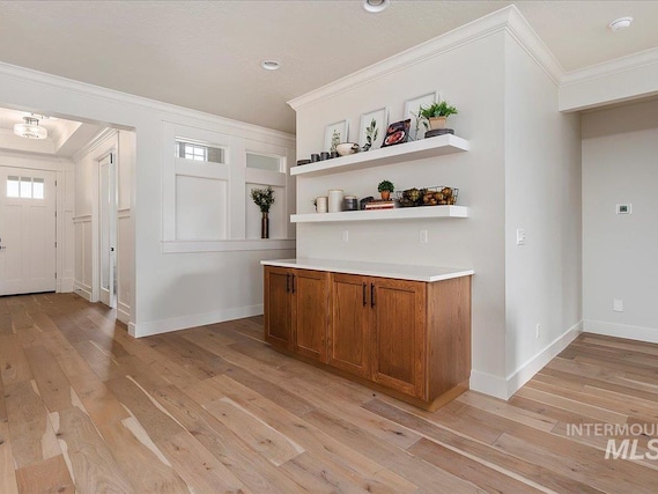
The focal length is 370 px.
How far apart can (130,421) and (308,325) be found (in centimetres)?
143

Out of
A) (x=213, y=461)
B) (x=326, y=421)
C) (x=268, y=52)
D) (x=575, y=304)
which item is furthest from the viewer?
(x=575, y=304)

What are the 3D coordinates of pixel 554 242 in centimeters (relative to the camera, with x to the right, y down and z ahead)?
(210, -4, 336)

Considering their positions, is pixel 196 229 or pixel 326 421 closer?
pixel 326 421

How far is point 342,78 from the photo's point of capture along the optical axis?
3.51 m

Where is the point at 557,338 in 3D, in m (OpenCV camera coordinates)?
(2.16, 0.86, 3.41)

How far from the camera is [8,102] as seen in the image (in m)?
3.37

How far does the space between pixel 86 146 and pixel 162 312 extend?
150 inches

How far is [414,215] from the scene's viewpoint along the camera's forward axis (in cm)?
274

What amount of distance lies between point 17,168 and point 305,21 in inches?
275

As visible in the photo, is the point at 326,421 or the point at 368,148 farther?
the point at 368,148

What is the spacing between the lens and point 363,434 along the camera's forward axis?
2.13 meters

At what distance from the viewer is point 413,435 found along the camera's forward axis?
2106mm

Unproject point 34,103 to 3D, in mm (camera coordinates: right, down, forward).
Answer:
(-2733, -1331, 3491)

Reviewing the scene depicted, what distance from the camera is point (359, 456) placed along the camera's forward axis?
1922 millimetres

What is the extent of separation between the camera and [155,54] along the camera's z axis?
3.13 m

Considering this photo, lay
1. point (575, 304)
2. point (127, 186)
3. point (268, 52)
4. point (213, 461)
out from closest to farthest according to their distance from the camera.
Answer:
point (213, 461) → point (268, 52) → point (575, 304) → point (127, 186)

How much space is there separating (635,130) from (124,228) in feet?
19.8

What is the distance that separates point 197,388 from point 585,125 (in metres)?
4.71

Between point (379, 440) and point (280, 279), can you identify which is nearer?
point (379, 440)

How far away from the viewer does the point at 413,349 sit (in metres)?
2.40

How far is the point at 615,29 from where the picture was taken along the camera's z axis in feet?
8.55

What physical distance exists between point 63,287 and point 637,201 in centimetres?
918
